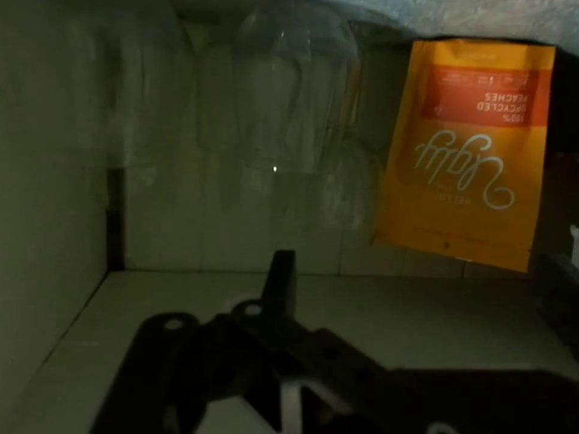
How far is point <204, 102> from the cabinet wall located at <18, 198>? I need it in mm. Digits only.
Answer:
146
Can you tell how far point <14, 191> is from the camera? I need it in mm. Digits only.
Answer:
273
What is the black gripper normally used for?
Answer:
It is used for grasping and moving objects.
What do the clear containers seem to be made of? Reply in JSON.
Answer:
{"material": "clear glass or plastic"}
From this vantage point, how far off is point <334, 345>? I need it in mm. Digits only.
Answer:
92
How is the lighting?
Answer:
Dim and uneven
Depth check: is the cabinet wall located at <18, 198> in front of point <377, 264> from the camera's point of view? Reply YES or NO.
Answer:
YES
